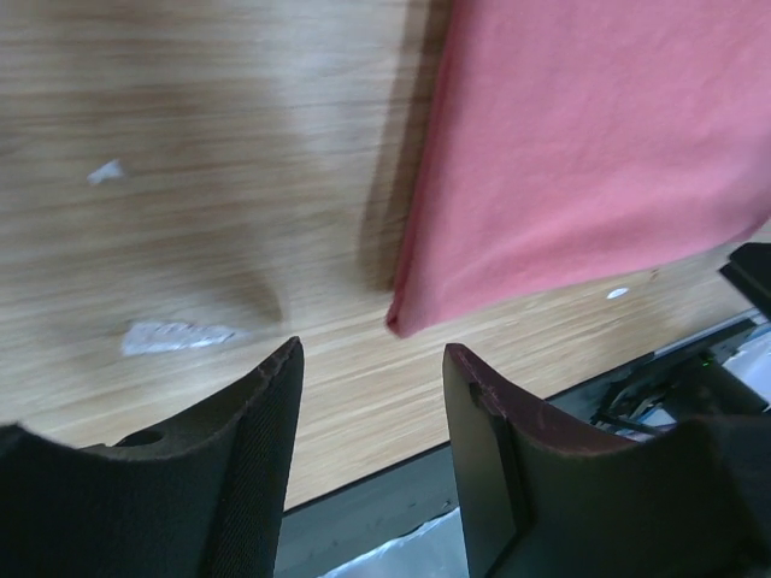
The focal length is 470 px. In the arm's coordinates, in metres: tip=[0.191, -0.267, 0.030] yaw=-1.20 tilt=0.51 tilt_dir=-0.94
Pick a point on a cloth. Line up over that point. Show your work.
Cloth: pixel (598, 145)
Spot straight below the gripper: (347, 308)
Error right in the picture ~ 0.089 m
Error up in the picture ~ 0.045 m
Picture right, in the arm's axes = (cos(yaw), sin(yaw)) = (cos(-1.20), sin(-1.20)) = (0.362, -0.932)
Picture up, in the arm's axes = (-sin(yaw), cos(yaw)) = (0.932, 0.362)
Move = error right * picture right + error up * picture up = 0.089 * (0.362, -0.932) + 0.045 * (0.932, 0.362) = (0.074, -0.067) m
Goal = tip + move = (0.191, -0.267) + (0.074, -0.067) = (0.265, -0.334) m
Length of the move = sqrt(0.074**2 + (-0.067)**2) = 0.100 m
Lined up before moving (within 0.02 m)? 0.100 >= 0.02, so no
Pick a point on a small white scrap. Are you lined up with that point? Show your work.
Small white scrap: pixel (111, 171)
Spot straight below the gripper: (347, 308)
Error right in the picture ~ -0.052 m
Error up in the picture ~ 0.066 m
Picture right, in the arm's axes = (cos(yaw), sin(yaw)) = (cos(-1.20), sin(-1.20)) = (0.362, -0.932)
Picture up, in the arm's axes = (-sin(yaw), cos(yaw)) = (0.932, 0.362)
Move = error right * picture right + error up * picture up = -0.052 * (0.362, -0.932) + 0.066 * (0.932, 0.362) = (0.043, 0.072) m
Goal = tip + move = (0.191, -0.267) + (0.043, 0.072) = (0.234, -0.195) m
Length of the move = sqrt(0.043**2 + 0.072**2) = 0.084 m
Lined up (within 0.02 m)? 0.084 >= 0.02, so no
